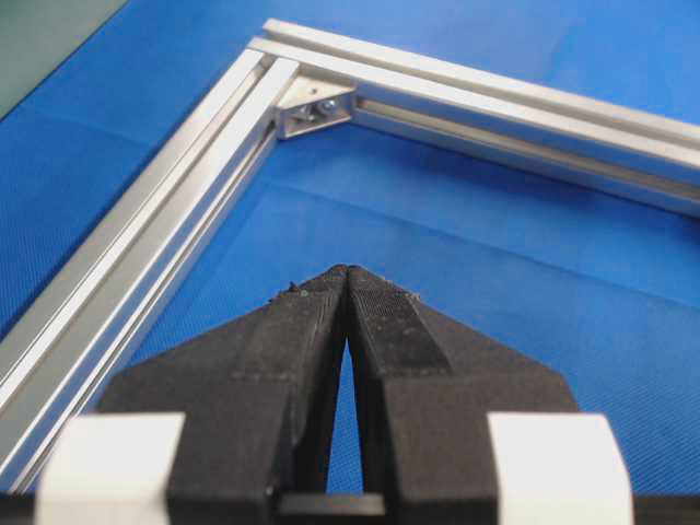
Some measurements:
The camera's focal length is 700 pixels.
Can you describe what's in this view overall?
Two silver slotted metal bars meet at a corner on a blue textured surface, with a small metal bracket on the inside of the joint. A pair of black gripper fingers with white patches reaches in from the bottom, tips together. A pale grey-green area shows in the top left corner.
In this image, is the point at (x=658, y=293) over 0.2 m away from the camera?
yep
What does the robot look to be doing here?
Unclear; possibly working on a metal frame
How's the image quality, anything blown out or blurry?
Mostly clear, white patches near the bottom look overexposed
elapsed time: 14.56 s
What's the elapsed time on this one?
14.56 s
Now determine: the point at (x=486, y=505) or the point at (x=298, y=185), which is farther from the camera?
point at (x=298, y=185)
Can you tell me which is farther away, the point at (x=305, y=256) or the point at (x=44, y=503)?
point at (x=305, y=256)
